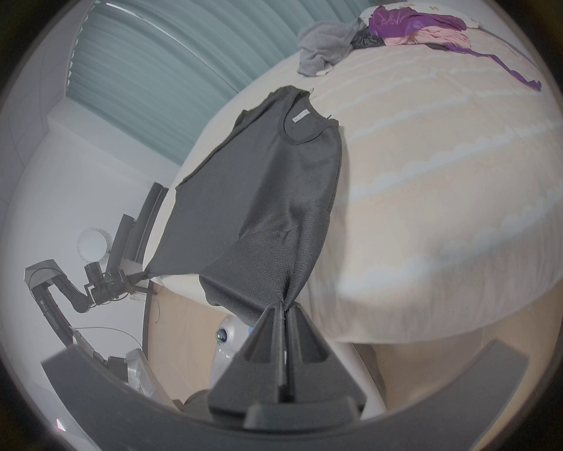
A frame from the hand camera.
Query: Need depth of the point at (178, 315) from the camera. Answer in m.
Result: around 1.078 meters
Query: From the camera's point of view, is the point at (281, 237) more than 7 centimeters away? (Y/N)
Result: Y
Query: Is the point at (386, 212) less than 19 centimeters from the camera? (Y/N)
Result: Y
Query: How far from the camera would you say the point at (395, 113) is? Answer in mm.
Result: around 126 millimeters
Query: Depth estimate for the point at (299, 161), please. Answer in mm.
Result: around 174 millimeters
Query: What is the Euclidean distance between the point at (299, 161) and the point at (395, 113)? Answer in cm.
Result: around 13.4 centimeters
